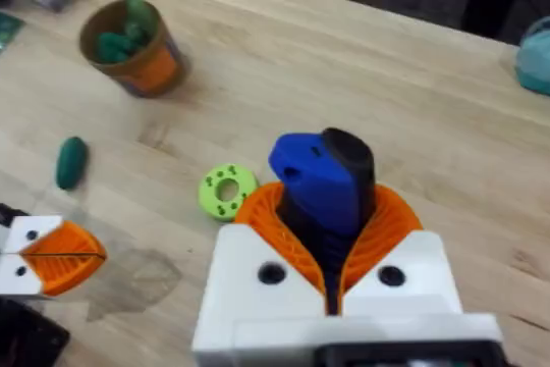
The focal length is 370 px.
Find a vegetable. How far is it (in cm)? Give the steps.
Pixel: (71, 161)
Opposite edges: (67, 189), (77, 137)
Size in the image = √((77 − 67)² + (189 − 137)²) = 53 px
True size ≈ 9.0 cm
Depth = focal length × true size ÷ size in the image = 370 × 9.0 ÷ 53 = 62.8 cm
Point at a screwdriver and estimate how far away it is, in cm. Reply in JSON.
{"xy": [317, 178], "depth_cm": 14.1}
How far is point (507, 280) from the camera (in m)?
0.488
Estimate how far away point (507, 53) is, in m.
0.619
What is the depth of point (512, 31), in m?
1.482
